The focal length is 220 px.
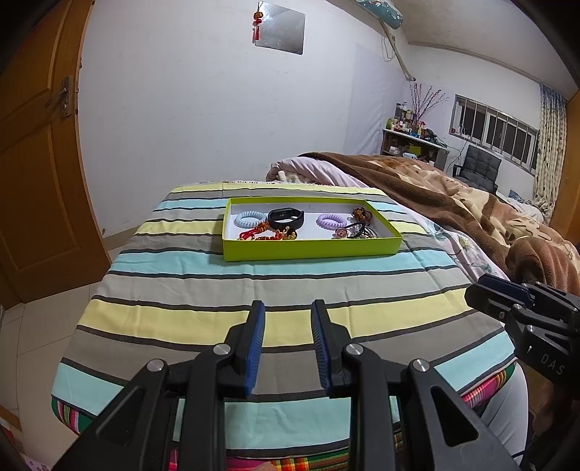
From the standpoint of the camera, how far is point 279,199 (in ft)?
1.379

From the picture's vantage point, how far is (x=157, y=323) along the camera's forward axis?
0.662 feet

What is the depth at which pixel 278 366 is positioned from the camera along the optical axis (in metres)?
0.181

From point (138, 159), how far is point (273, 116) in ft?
3.061

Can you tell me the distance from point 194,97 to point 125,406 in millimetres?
1409

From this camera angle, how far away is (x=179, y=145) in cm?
110.8

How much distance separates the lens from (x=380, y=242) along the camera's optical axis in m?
0.323

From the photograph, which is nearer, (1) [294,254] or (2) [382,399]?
(2) [382,399]

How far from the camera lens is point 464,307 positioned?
244 millimetres

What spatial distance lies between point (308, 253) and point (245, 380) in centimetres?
25.1

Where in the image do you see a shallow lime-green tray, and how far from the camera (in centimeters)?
[312,250], 30.9 centimeters

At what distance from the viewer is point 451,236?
0.510 metres

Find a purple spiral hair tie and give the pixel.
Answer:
[330,221]

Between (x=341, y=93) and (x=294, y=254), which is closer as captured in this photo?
(x=294, y=254)

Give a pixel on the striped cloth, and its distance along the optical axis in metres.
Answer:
(254,290), 0.262 metres

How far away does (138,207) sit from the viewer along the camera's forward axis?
3.721 ft

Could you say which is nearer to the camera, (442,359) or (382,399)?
(382,399)

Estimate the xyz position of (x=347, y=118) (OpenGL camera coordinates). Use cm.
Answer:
(56.2, 119.9, -174.5)

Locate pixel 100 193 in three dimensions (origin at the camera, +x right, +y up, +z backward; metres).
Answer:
(-1.076, 0.321, -0.930)

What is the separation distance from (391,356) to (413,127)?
2841 millimetres

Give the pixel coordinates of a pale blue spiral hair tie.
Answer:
(248, 218)

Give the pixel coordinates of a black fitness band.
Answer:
[285, 217]
